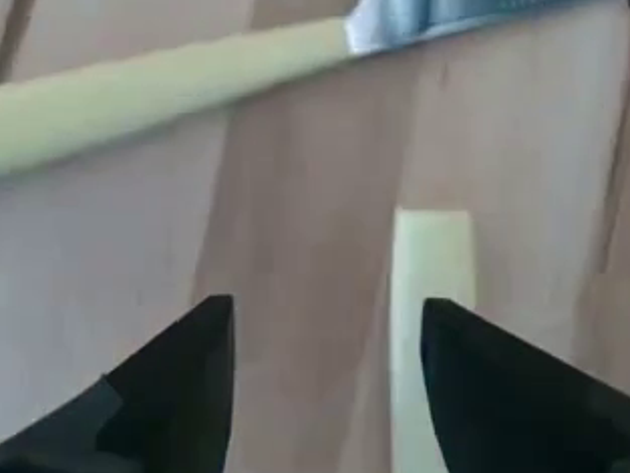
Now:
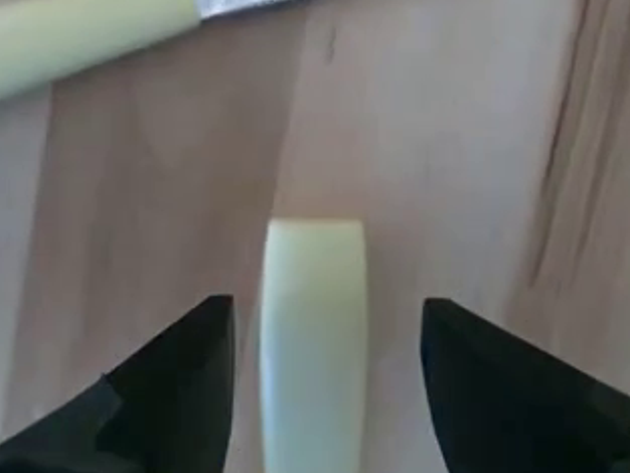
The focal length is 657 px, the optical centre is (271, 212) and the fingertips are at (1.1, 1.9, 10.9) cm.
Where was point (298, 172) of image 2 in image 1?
[417, 174]
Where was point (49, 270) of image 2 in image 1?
[219, 255]
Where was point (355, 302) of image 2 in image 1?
[464, 283]
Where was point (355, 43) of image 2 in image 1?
[461, 76]
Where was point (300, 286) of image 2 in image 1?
[419, 268]
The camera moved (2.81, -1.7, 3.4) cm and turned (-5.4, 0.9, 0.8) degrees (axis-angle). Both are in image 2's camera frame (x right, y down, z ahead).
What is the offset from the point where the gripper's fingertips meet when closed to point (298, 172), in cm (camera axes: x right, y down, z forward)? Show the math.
Same point in image 1: (417, 174)
Lens distortion: small
Corrected for the turn = (417, 174) rotated by (5.4, -0.9, -0.8) degrees = (407, 110)
Shift in x = 407 − 298 = 109 px
Pixels from centre = 407 − 271 = 136 px
Depth = (focal length × move right − pixels from centre × move ahead) ÷ shift = (657 × 2.81 − 136 × 3.4) ÷ 109 = (1846.17 − 462.4) ÷ 109 = 1383.77 ÷ 109 = 12.7 cm
Right of the camera = (x − centre x) × depth ÷ focal length = (298 − 271) × 12.7 ÷ 657 = 0.5 cm
Down from the camera = (y − centre y) × depth ÷ focal length = (172 − 212) × 12.7 ÷ 657 = -0.8 cm
Offset = (right, down, depth) − fingertips = (0.5, -0.8, 12.7) − (1.1, 1.9, 10.9) = (-0.6, -2.7, 1.8) cm
Would the fingertips close on that exact spot? no
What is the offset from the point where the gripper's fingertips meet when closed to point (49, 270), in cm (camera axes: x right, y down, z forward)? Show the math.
Same point in image 1: (219, 255)
Lens distortion: small
Corrected for the turn = (219, 255) rotated by (5.4, -0.9, -0.8) degrees = (209, 194)
Shift in x = 209 − 49 = 160 px
Pixels from centre = 209 − 271 = -62 px
Depth = (focal length × move right − pixels from centre × move ahead) ÷ shift = (657 × 2.81 − (-62) × 3.4) ÷ 160 = (1846.17 − (-210.8)) ÷ 160 = 2056.97 ÷ 160 = 12.9 cm
Right of the camera = (x − centre x) × depth ÷ focal length = (49 − 271) × 12.9 ÷ 657 = -4.4 cm
Down from the camera = (y − centre y) × depth ÷ focal length = (270 − 212) × 12.9 ÷ 657 = 1.1 cm
Offset = (right, down, depth) − fingertips = (-4.4, 1.1, 12.9) − (1.1, 1.9, 10.9) = (-5.5, -0.8, 2.0) cm
Would the fingertips close on that exact spot? no
